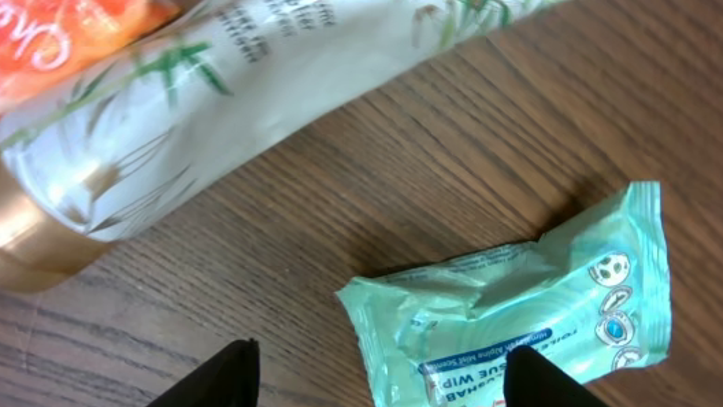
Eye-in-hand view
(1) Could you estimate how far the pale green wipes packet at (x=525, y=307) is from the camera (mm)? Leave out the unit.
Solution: 159
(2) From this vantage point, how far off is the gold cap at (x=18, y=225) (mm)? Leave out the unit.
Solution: 121
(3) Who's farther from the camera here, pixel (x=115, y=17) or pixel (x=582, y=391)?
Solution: pixel (x=115, y=17)
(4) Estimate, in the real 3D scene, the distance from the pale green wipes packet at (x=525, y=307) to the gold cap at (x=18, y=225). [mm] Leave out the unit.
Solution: 159
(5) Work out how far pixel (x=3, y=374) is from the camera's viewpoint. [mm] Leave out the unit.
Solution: 180
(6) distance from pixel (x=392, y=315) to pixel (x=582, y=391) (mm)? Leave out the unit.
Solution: 100
